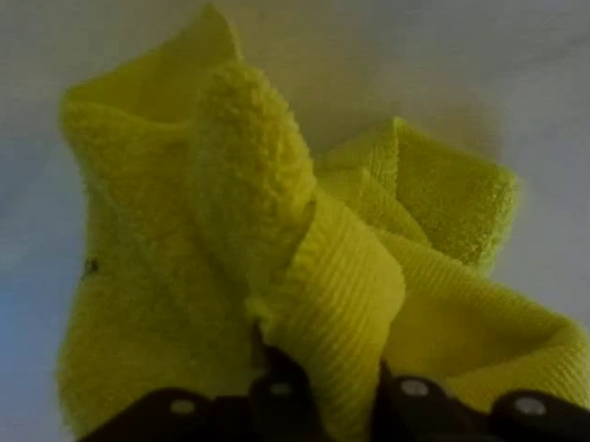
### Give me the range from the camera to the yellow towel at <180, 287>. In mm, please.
160

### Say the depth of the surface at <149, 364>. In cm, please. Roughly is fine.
16

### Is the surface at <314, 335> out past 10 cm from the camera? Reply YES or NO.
YES.

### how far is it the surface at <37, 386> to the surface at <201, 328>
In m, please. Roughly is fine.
0.16

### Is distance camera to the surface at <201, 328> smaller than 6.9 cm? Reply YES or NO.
NO.

